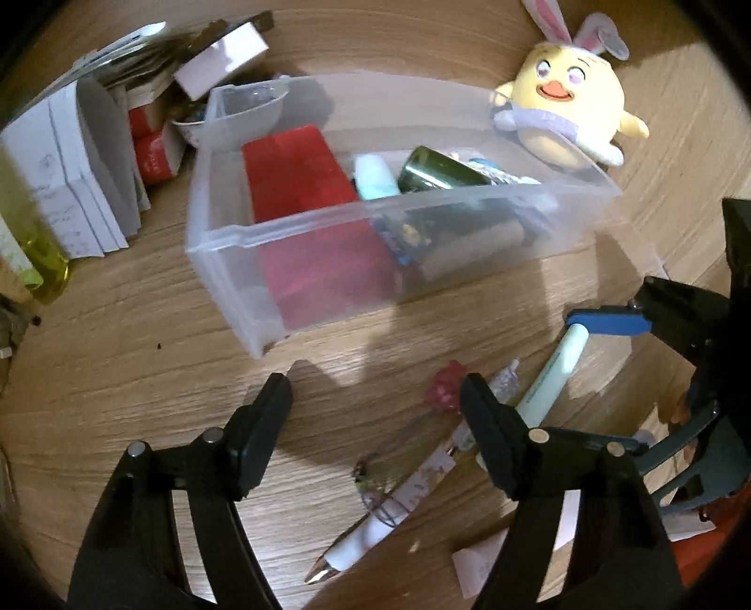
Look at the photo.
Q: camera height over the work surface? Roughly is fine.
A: approx. 13 centimetres
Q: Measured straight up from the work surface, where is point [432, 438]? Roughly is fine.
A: approx. 0 centimetres
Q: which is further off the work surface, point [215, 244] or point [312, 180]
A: point [215, 244]
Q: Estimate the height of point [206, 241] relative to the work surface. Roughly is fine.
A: approx. 8 centimetres
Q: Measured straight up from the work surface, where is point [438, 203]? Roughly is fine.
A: approx. 7 centimetres
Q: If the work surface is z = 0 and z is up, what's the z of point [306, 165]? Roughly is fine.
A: approx. 4 centimetres
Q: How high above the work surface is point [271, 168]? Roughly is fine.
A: approx. 4 centimetres
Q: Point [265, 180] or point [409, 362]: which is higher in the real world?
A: point [265, 180]
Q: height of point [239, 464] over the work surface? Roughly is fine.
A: approx. 5 centimetres
